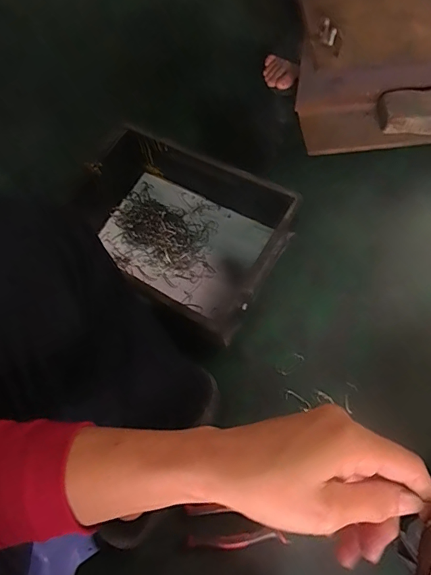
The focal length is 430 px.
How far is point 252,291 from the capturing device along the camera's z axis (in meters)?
0.607

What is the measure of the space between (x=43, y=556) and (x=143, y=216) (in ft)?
1.677

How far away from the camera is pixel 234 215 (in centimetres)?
76.9

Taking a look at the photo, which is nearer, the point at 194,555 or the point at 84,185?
the point at 194,555

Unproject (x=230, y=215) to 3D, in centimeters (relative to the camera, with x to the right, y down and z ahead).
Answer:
(2.6, -13.2, 76.9)

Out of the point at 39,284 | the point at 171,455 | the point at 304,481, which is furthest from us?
the point at 39,284

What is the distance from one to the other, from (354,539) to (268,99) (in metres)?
0.828

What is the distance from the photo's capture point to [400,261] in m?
0.741

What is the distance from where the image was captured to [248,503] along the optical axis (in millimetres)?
229

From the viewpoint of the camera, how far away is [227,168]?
684mm

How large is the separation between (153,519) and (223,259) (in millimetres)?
402

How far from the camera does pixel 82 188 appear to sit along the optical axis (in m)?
0.701

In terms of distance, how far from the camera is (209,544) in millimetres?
568

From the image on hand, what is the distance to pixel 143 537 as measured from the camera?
0.557 meters

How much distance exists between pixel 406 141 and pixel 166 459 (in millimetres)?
788

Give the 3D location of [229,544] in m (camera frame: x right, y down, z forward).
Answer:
(0.018, 0.327, 0.572)

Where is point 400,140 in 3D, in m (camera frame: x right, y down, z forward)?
(0.356, -0.284, 0.817)

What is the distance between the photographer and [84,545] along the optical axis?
548 mm

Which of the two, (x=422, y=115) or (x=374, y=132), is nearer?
(x=422, y=115)

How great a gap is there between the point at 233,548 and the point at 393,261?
0.503m

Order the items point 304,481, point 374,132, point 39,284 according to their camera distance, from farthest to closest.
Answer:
point 374,132, point 39,284, point 304,481

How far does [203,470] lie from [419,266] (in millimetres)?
628
